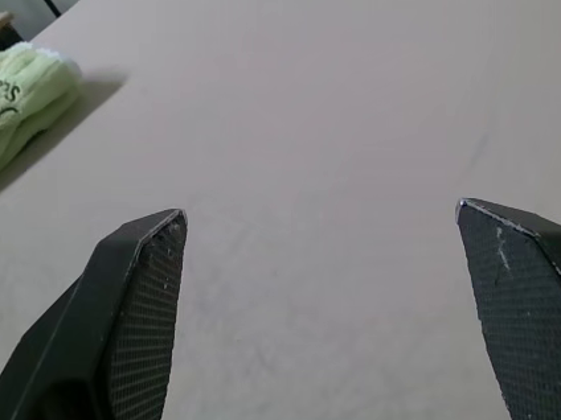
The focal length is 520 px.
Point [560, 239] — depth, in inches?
3.0in or so.
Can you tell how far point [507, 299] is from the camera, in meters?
0.085m.
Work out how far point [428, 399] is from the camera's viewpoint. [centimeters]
That's 14.7cm.
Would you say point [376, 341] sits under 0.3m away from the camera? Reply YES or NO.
YES.
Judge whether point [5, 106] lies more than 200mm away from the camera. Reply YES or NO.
YES.
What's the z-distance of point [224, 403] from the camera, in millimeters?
About 172mm from the camera.
